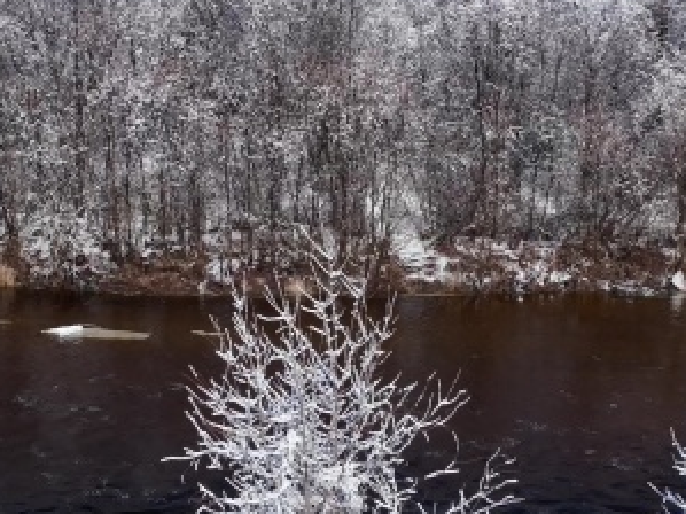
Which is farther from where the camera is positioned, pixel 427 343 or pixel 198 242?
pixel 198 242

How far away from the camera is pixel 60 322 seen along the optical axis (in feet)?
75.4

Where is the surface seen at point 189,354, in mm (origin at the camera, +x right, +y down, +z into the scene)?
(-3260, 2074, 19539)

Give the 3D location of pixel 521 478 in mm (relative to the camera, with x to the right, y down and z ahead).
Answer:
(2451, 3030, 12469)

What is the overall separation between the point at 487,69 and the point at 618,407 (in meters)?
17.0

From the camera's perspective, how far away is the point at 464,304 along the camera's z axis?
83.8ft

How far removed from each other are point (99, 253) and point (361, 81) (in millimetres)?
9623

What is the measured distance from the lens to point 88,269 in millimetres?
28040

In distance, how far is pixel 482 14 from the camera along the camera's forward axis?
2939cm

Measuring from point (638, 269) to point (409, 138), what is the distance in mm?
8206

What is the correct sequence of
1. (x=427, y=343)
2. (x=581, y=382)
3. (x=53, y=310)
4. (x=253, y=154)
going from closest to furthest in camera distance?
(x=581, y=382)
(x=427, y=343)
(x=53, y=310)
(x=253, y=154)

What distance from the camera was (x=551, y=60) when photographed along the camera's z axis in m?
30.4

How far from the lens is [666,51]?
3007 centimetres

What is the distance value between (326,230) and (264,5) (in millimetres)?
7426

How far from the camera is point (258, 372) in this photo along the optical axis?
296 inches

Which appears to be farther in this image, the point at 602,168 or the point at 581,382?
the point at 602,168

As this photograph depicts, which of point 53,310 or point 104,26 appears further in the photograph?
point 104,26

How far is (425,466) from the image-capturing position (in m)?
13.1

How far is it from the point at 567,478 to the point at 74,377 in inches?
388

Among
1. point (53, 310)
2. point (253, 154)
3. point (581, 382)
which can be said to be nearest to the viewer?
point (581, 382)

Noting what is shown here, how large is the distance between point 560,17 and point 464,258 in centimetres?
862

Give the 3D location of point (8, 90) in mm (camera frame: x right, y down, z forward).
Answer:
(-10408, -5169, 28825)

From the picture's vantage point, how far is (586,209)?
2935cm
